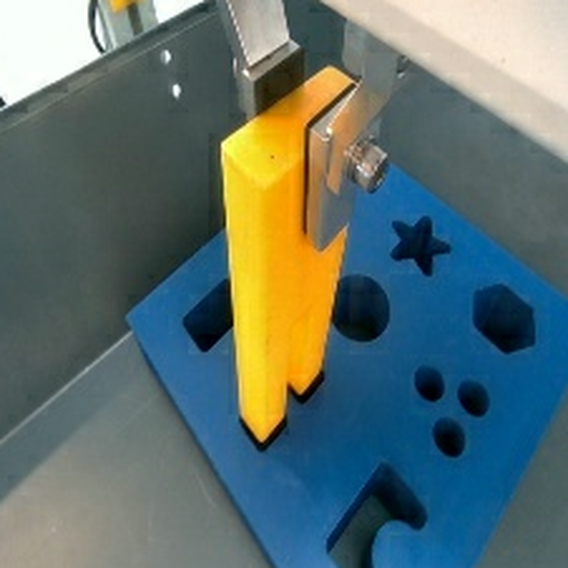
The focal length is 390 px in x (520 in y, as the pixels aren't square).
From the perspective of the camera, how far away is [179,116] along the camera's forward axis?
30.2 centimetres

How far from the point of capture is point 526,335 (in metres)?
0.27

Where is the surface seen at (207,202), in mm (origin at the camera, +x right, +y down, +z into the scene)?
(-67, -54, 344)

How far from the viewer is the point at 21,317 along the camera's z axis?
0.27m

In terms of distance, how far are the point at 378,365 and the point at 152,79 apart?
21.9cm

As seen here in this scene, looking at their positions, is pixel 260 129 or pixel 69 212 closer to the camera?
pixel 260 129

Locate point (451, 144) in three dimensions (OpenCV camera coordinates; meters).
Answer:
(0.157, -0.098, 0.366)

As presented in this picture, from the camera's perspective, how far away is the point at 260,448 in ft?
0.75

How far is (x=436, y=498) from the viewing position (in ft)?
0.70

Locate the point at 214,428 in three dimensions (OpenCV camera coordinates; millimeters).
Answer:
(-42, 65, 236)

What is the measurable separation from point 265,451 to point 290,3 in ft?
0.88

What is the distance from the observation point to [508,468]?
0.22m

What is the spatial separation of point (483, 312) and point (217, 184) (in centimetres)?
23.0

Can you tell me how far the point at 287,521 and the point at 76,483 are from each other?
0.16 meters

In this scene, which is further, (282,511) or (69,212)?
(69,212)

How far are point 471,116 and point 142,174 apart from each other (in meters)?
0.29

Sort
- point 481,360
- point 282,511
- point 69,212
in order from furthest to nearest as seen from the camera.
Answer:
1. point 69,212
2. point 481,360
3. point 282,511

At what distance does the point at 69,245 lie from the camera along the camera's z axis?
0.28 meters

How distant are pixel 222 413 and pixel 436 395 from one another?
0.14 meters

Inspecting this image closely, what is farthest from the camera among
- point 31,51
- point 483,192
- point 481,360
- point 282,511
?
point 31,51

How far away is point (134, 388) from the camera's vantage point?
0.999 ft

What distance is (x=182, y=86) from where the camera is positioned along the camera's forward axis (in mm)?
296

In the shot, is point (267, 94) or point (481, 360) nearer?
point (267, 94)
